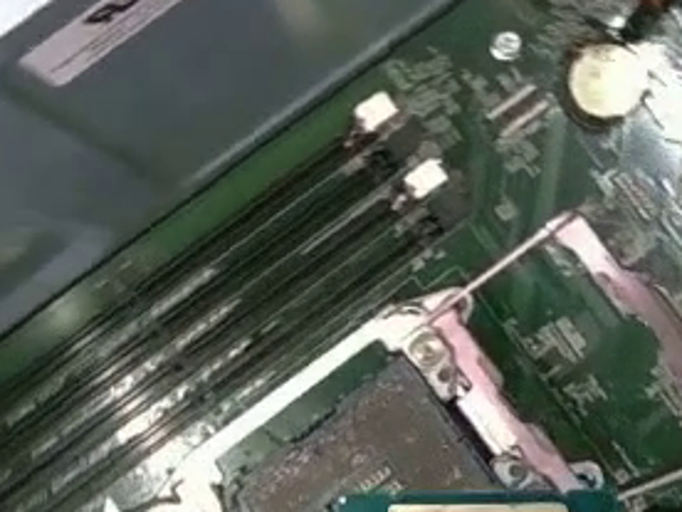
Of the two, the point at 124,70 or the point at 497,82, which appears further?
the point at 497,82

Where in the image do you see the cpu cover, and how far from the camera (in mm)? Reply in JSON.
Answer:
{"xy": [670, 330], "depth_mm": 248}

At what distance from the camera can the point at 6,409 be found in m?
0.257

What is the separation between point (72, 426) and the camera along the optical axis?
0.842 feet

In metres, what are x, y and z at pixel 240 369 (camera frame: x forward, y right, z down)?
(0.254, -0.025, 0.029)

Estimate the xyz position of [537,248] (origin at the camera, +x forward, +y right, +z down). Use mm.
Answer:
(253, 51, -2)

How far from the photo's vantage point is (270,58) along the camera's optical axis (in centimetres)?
21.1

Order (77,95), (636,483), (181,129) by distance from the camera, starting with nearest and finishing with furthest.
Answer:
1. (77,95)
2. (181,129)
3. (636,483)

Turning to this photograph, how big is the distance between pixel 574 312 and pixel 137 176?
11.4 cm

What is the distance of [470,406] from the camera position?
0.244 meters

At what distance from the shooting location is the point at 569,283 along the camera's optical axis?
0.251 metres

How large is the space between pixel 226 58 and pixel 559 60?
101 millimetres

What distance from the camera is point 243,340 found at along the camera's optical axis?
10.04 inches

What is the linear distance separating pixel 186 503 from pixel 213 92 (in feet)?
0.351

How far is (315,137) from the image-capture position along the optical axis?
0.258 m

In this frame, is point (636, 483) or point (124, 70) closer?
point (124, 70)

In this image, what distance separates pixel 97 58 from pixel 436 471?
0.137 metres

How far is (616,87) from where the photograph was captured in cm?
24.8
